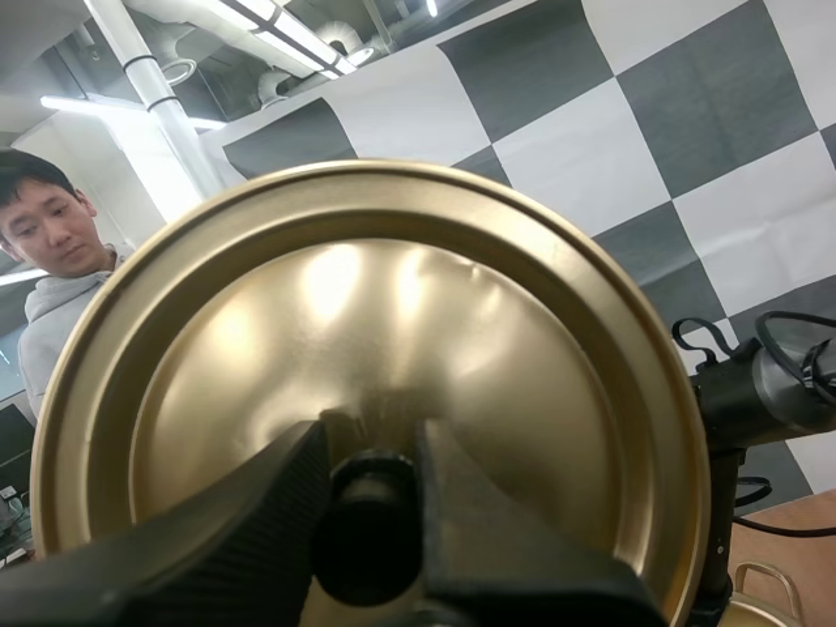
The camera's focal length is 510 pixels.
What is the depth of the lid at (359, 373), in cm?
14.2
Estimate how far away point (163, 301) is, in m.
0.140
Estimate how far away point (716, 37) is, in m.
0.543
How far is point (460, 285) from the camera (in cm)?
14.8
